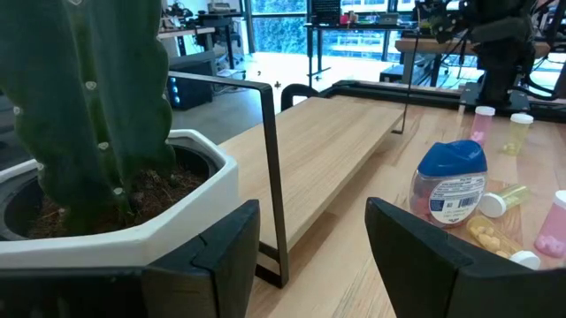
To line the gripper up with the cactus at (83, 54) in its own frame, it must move two inches up.
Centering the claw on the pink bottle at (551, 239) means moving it ten inches to the right and four inches down.
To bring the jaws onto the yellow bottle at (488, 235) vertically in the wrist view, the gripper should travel four inches down.
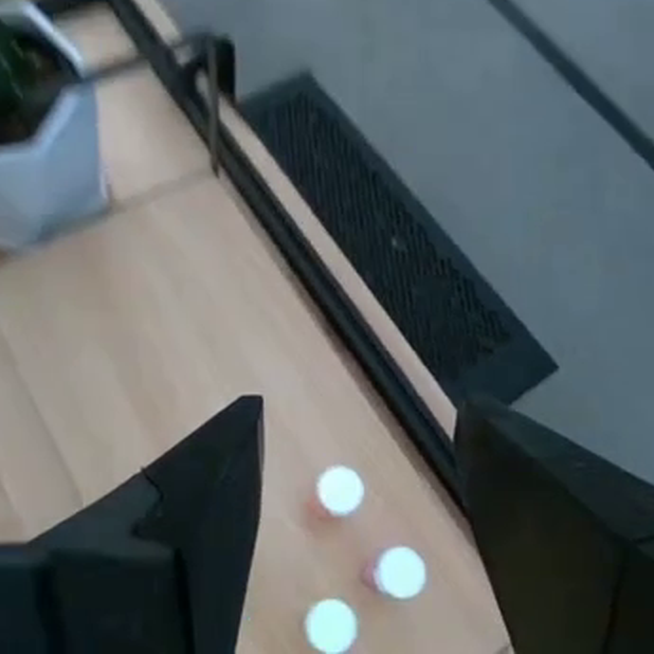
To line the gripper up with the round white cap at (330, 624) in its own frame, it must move eight inches down.
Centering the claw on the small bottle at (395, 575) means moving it two inches to the right and eight inches down.
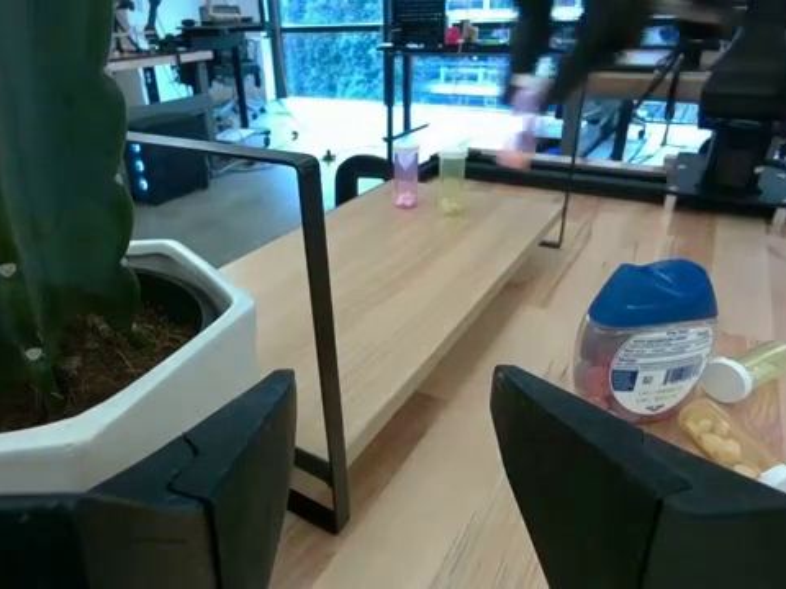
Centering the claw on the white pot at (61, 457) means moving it three inches to the left and one inch down.
